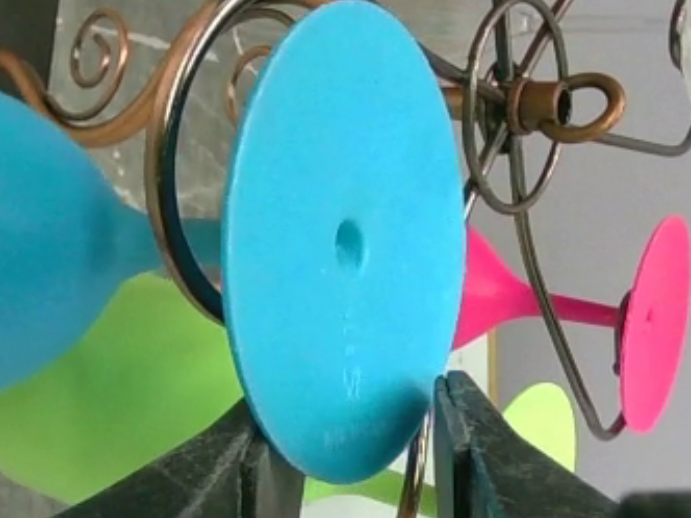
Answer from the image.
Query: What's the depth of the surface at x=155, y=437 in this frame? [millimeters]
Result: 223 mm
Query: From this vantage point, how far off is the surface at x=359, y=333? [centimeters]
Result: 13.1 cm
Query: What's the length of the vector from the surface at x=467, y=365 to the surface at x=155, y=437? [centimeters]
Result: 41.4 cm
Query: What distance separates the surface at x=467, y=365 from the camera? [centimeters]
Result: 61.0 cm
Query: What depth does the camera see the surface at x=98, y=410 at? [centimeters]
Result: 23.0 cm
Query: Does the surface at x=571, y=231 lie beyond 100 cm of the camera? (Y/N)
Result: N
